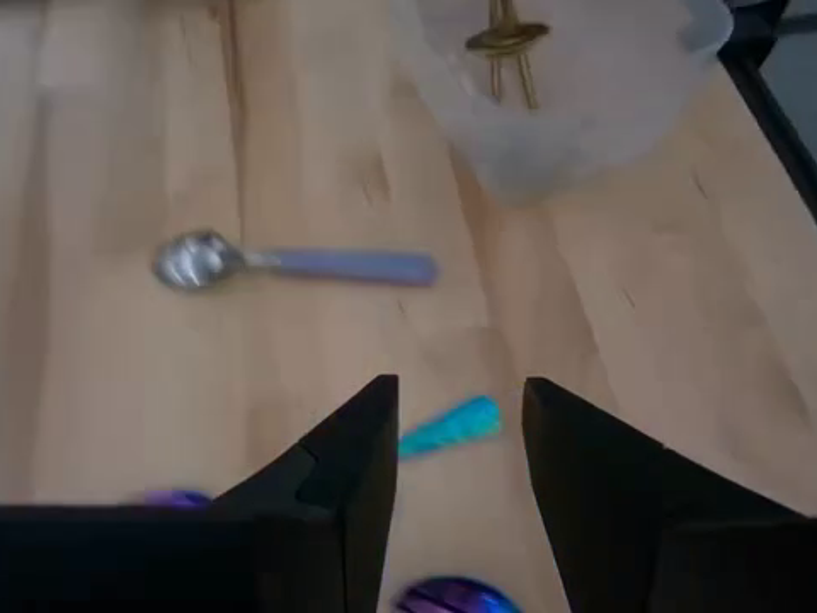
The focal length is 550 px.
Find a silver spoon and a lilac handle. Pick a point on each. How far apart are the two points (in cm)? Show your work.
Silver spoon: at (199, 257), depth ~ 32.1 cm
Lilac handle: at (388, 266), depth ~ 31.3 cm
Gap in the image plane ~ 11.1 cm
Depth gap = 32.1 - 31.3 = 0.8 cm
Straight-line distance = sqrt(gap in the image plane**2 + depth gap**2) = sqrt(11.1**2 + 0.8**2) = 11.1 cm
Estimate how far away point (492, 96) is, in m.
0.373
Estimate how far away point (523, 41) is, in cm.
39.3
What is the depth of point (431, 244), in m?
0.325
